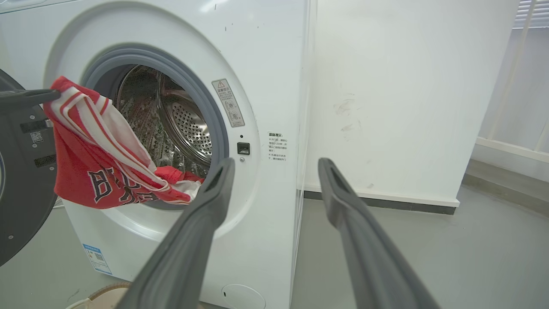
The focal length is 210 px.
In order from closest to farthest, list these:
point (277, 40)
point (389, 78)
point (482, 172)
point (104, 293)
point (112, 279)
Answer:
1. point (277, 40)
2. point (104, 293)
3. point (112, 279)
4. point (389, 78)
5. point (482, 172)

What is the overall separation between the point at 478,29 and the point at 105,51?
1.093m

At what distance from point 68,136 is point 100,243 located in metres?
0.481

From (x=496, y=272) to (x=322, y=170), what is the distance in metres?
0.994

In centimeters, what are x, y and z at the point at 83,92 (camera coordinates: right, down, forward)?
(-21.6, -6.7, 23.5)

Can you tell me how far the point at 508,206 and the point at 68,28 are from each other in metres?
1.720

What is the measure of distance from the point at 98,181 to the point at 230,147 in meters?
0.197

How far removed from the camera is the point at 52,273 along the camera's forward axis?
65.3cm

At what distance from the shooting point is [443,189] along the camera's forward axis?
2.985 ft

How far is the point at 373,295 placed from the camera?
0.057 meters

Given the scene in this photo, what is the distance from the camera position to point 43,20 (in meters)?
0.358

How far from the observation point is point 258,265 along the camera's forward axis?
45.8cm

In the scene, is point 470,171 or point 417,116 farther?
point 470,171

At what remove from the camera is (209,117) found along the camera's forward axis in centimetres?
36.9

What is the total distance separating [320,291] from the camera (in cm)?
62.2

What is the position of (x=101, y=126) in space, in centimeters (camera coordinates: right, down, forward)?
(-20.6, -3.0, 25.0)

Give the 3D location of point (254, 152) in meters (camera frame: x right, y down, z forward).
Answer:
(-0.033, 0.002, 0.377)

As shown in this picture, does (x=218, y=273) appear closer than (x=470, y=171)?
Yes

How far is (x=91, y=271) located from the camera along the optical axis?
0.666 m

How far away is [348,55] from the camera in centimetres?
81.6

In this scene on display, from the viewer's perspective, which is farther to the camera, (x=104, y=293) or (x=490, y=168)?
(x=490, y=168)

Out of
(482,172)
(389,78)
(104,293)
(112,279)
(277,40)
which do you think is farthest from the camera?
(482,172)

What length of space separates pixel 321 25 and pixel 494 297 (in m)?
1.047
